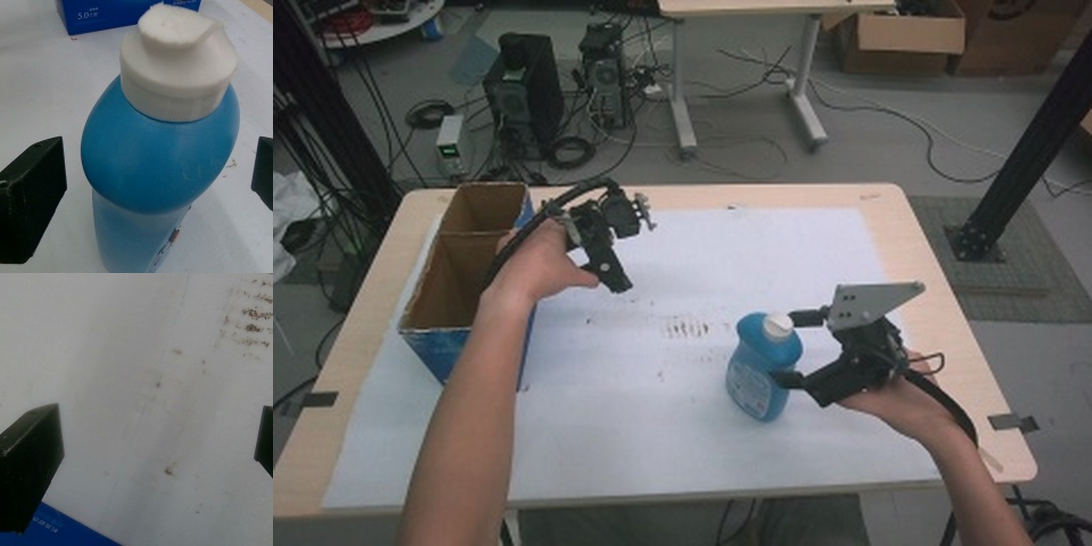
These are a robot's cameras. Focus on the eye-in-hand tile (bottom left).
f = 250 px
Q: Which one is more in the foreground, the spot at pixel (100, 434) or the spot at pixel (230, 330)?
1) the spot at pixel (100, 434) 2) the spot at pixel (230, 330)
A: 2) the spot at pixel (230, 330)
Q: Which one is more in the foreground, the spot at pixel (164, 455) or the spot at pixel (262, 447)?
1) the spot at pixel (164, 455) 2) the spot at pixel (262, 447)
A: 2) the spot at pixel (262, 447)
Q: How far from the camera would you say the stained white sheet at (132, 375) is?
1) 41.2 cm 2) 21.7 cm 3) 6.1 cm 4) 11.5 cm
A: 2) 21.7 cm
Q: What's the as-the-crow-flies distance from the stained white sheet at (132, 375) to the spot at pixel (100, 434)?
1) 3.0 cm 2) 0.7 cm 3) 1.4 cm 4) 6.2 cm
A: 4) 6.2 cm
